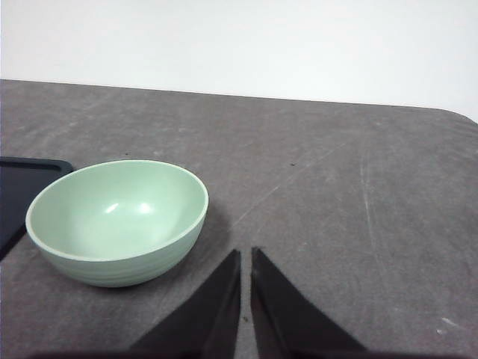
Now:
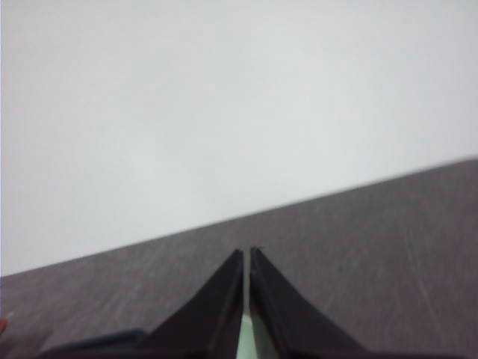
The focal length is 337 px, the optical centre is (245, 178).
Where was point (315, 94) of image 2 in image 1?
out of view
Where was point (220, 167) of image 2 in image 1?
[197, 28]
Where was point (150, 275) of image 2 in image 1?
[89, 118]
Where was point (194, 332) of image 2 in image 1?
on the gripper
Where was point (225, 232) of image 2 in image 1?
[182, 102]
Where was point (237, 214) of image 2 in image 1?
[199, 89]
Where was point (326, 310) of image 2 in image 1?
[268, 195]
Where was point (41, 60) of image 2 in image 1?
out of view
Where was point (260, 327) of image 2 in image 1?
on the gripper
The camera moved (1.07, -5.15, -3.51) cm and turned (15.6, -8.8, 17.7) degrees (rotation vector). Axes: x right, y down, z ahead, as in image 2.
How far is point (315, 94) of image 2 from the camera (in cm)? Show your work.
In image 1: out of view, so can't triangulate
Depth ≈ 69.6 cm
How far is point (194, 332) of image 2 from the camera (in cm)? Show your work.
In image 1: it moves with the camera, so can't triangulate
Depth ≈ 7.3 cm
